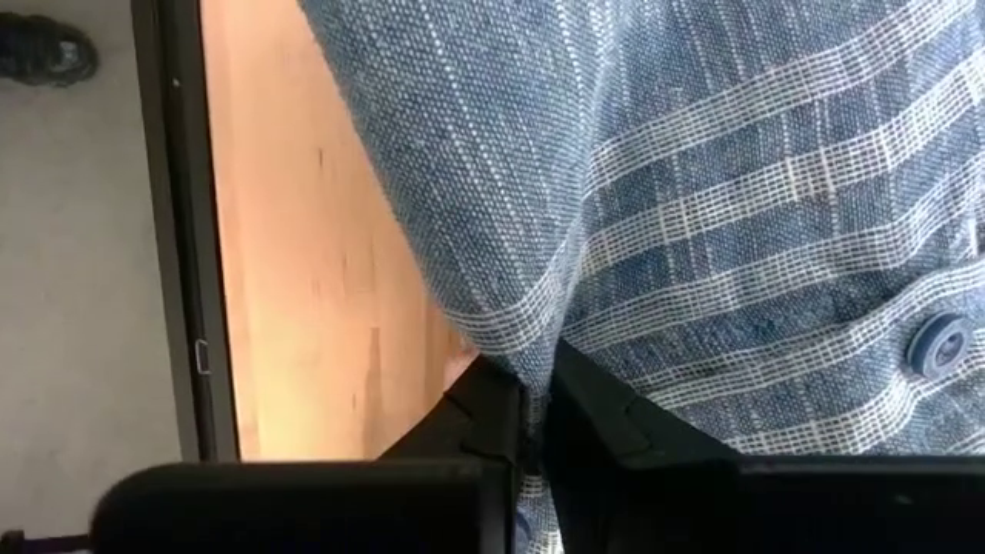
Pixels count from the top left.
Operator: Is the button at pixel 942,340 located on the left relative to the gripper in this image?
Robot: No
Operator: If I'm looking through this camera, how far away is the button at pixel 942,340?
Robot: 5.0 inches
